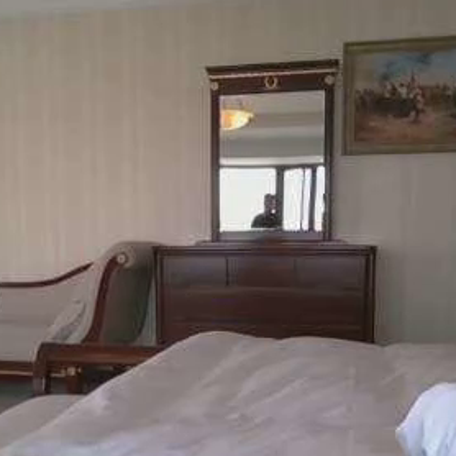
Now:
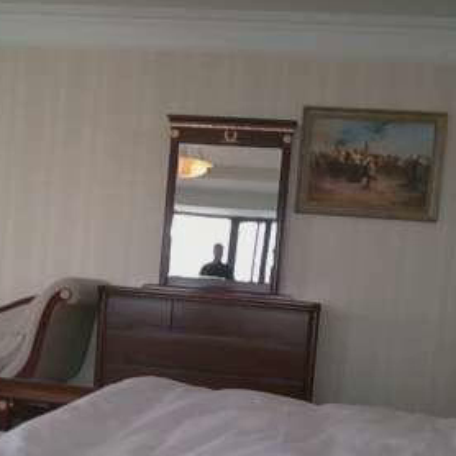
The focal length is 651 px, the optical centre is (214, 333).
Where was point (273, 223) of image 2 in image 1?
[320, 168]
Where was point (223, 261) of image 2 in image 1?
[274, 211]
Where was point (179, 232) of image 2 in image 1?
[227, 186]
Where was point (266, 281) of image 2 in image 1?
[318, 227]
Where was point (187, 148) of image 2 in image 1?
[227, 100]
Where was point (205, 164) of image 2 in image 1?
[246, 115]
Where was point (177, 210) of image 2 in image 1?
[224, 164]
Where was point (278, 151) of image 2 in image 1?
[320, 93]
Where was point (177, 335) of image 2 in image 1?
[234, 289]
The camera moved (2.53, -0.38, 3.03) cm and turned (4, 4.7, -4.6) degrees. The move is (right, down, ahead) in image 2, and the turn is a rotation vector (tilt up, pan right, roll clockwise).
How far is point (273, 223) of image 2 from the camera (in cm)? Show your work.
Match in image 1: (320, 168)
Lens distortion: small
Corrected for the turn = (320, 168) rotated by (-4, -4.7, 4.6) degrees = (275, 224)
Parallax in x = 275 - 273 = 2 px, too small to triangulate
Depth by eye ~ 356.4 cm
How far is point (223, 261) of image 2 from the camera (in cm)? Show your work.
Match in image 1: (274, 211)
Lens distortion: small
Corrected for the turn = (274, 211) rotated by (-4, -4.7, 4.6) degrees = (228, 261)
Parallax in x = 228 - 223 = 5 px, too small to triangulate
Depth by eye ~ 360.9 cm
